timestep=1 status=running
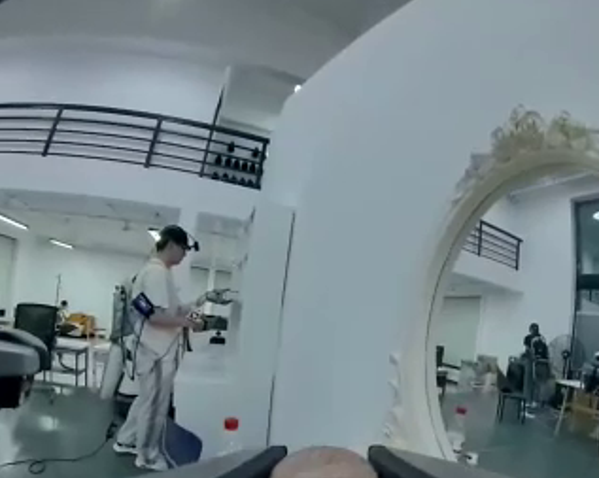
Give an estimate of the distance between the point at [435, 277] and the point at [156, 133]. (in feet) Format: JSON {"result_ft": 14.4}
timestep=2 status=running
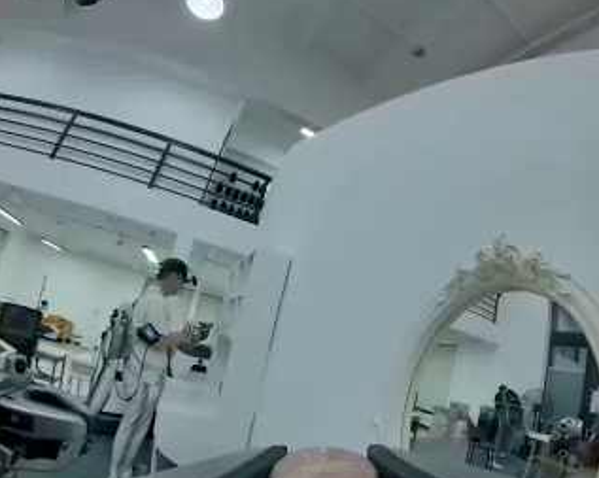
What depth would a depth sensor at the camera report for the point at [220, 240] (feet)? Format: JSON {"result_ft": 12.6}
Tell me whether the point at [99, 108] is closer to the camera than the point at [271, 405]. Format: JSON {"result": false}
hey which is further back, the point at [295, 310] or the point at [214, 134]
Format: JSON {"result": "point at [214, 134]"}
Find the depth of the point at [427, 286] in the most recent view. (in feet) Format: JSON {"result_ft": 2.3}
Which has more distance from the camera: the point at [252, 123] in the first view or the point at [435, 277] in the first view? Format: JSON {"result": "point at [252, 123] in the first view"}
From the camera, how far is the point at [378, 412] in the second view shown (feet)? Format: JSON {"result_ft": 2.1}
